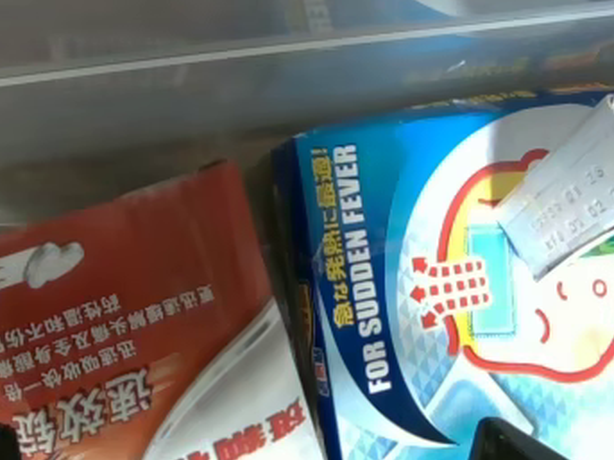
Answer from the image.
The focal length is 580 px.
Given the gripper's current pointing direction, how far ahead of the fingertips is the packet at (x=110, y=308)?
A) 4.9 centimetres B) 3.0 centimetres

B) 3.0 centimetres

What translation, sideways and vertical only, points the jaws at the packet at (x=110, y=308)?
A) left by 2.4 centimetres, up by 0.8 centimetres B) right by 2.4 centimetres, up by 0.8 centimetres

A) left by 2.4 centimetres, up by 0.8 centimetres

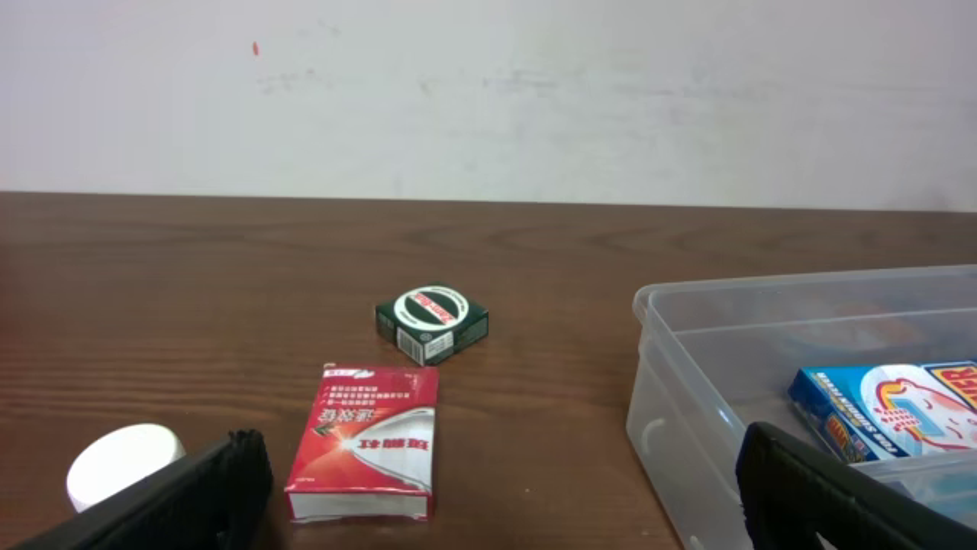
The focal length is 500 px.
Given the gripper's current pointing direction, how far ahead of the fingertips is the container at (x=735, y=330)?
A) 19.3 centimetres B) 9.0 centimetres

A) 19.3 centimetres

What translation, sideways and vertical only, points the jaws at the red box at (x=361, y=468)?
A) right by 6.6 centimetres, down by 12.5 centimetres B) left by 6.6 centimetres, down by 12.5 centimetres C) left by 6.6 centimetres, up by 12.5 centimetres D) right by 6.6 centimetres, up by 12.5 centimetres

B) left by 6.6 centimetres, down by 12.5 centimetres

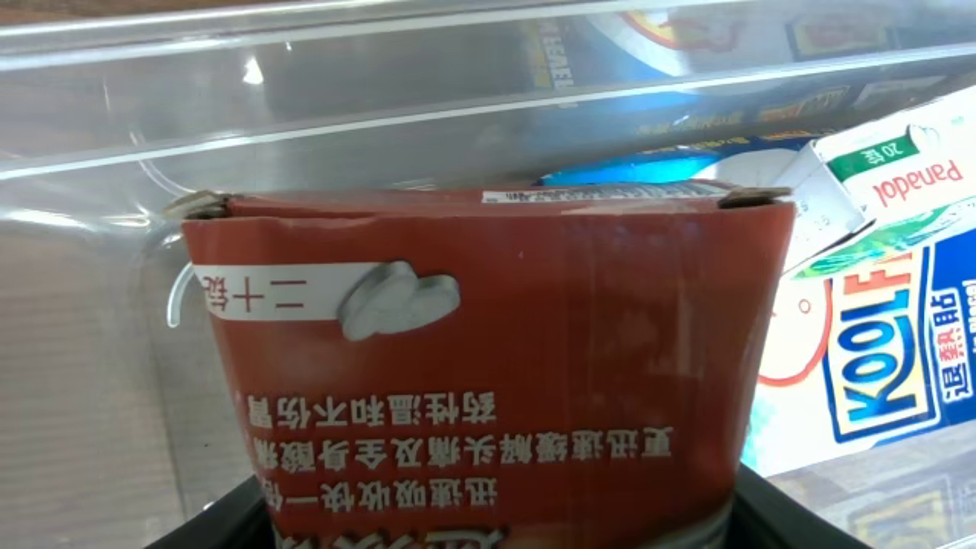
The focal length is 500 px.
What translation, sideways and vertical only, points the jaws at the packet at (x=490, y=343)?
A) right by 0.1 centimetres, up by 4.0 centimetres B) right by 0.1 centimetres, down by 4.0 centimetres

A) right by 0.1 centimetres, up by 4.0 centimetres

